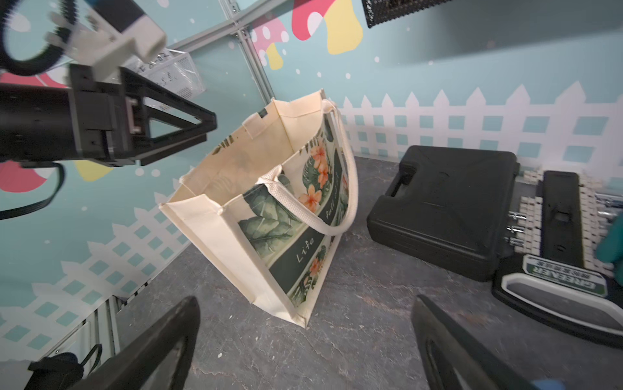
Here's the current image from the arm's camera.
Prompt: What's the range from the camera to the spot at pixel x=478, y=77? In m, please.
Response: Somewhere near 0.402 meters.

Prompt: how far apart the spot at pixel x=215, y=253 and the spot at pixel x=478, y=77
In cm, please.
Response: Looks like 54.2 centimeters.

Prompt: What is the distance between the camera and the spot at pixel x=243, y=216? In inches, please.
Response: The depth is 9.8 inches.

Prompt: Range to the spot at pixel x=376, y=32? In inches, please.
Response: I'd estimate 18.4 inches.

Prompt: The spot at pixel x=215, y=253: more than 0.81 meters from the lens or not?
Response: no

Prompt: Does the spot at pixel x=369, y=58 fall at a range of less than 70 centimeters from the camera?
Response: yes

